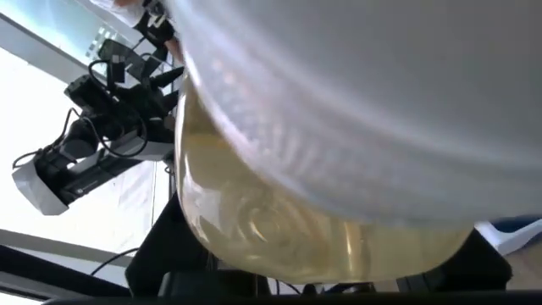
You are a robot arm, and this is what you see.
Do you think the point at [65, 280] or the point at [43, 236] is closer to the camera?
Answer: The point at [65, 280]
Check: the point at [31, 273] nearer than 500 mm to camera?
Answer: Yes
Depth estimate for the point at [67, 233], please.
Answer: 1220 mm
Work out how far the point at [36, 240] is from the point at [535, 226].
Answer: 1536 mm
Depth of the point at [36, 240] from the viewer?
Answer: 1129 mm
